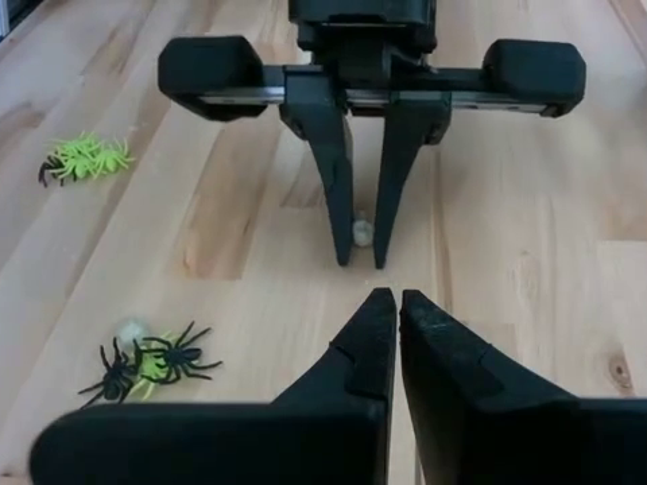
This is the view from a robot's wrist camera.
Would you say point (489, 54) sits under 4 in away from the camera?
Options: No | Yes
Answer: No
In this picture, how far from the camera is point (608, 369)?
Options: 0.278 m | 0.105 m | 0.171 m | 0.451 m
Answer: 0.171 m
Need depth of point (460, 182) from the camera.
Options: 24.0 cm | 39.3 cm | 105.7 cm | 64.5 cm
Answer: 24.0 cm
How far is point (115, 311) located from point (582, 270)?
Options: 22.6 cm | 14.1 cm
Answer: 22.6 cm
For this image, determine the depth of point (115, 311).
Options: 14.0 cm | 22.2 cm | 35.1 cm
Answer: 22.2 cm
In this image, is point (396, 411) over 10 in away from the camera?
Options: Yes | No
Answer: No
